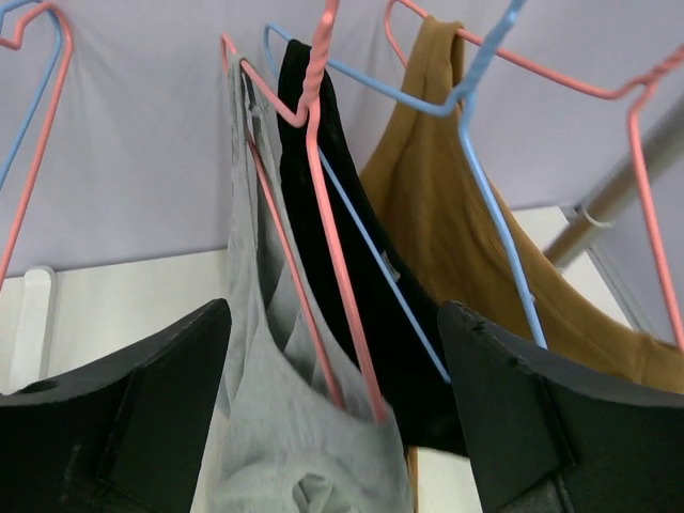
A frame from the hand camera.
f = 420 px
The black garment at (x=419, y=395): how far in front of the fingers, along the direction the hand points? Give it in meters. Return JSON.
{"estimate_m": 0.025}
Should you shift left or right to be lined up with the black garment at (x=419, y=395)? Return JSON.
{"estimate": "right"}
